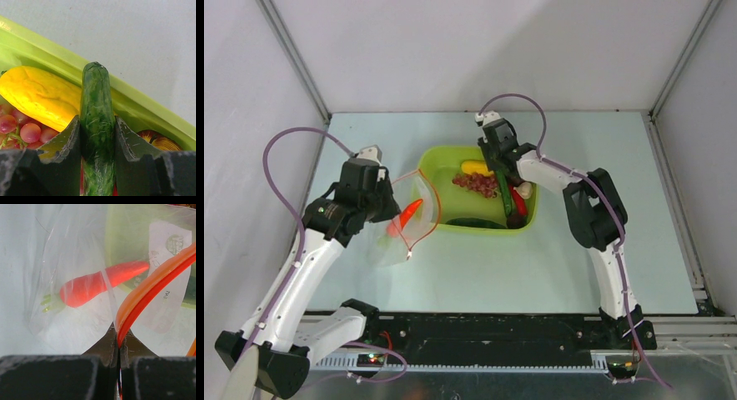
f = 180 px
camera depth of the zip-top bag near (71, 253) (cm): 32.7
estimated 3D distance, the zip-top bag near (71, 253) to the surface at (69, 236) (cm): 3.0
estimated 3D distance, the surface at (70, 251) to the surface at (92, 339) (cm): 17.1
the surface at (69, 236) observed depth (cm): 32.3
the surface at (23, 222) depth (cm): 31.3
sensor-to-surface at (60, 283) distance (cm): 33.1
